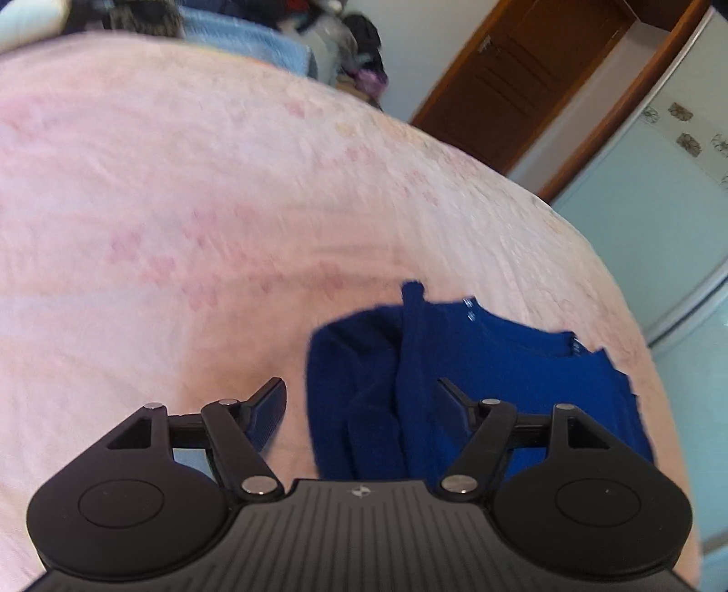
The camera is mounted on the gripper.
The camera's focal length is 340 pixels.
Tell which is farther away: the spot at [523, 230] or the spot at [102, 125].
the spot at [523, 230]
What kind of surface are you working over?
I'm over a bed-like surface covered with a pale pink, faintly patterned sheet.
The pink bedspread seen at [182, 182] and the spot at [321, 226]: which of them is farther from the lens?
the spot at [321, 226]
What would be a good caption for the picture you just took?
A robot gripper reaches toward a rumpled blue cloth in a bedroom-like space.
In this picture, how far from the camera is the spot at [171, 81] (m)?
0.266 meters
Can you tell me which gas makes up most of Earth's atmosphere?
Nitrogen
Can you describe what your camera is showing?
A black two-fingered gripper is in front of a crumpled dark blue piece of fabric on a pale pink patterned cover, with a brown door and a pale wall in the background.
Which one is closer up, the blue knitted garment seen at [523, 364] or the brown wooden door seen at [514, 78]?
the blue knitted garment
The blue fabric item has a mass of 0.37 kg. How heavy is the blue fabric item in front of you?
The blue fabric item has a mass of 0.37 kg.
